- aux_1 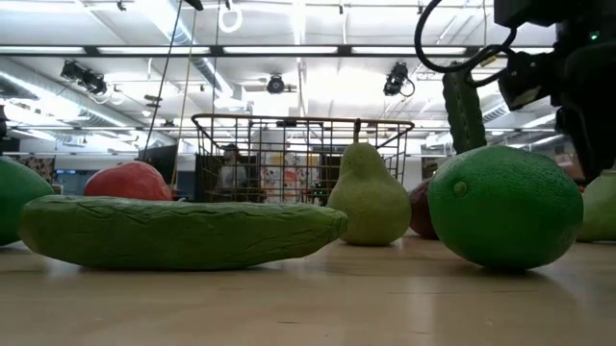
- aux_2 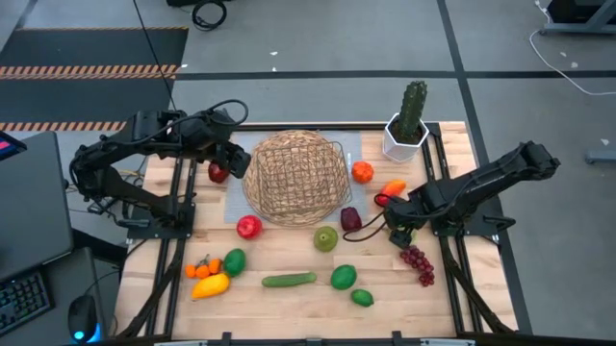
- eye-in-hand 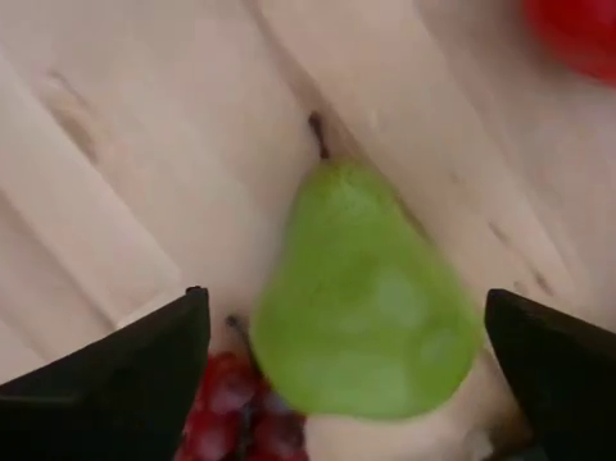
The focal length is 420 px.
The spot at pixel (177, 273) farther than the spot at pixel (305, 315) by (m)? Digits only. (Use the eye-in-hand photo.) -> 0.065
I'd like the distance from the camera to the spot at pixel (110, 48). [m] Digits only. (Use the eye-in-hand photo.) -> 0.160
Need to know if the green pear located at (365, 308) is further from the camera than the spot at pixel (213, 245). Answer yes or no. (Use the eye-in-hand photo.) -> no
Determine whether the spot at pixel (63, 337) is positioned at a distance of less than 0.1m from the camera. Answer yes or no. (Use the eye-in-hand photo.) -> no
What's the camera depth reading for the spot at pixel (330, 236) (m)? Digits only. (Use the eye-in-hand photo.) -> 0.127
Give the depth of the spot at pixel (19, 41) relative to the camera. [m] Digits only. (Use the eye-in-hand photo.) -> 0.163
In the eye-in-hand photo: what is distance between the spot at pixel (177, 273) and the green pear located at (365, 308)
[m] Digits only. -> 0.102
